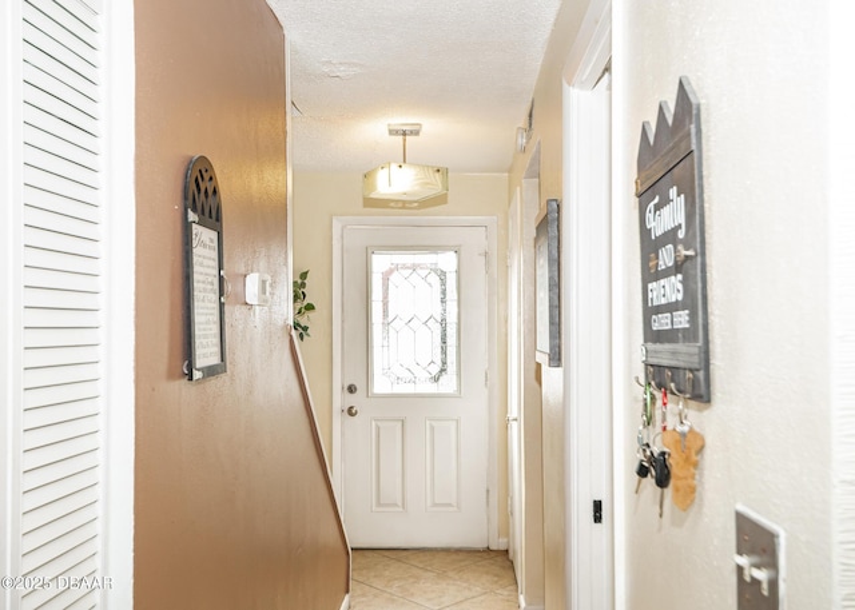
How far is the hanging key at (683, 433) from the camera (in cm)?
103.5
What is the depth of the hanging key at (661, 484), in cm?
109.9
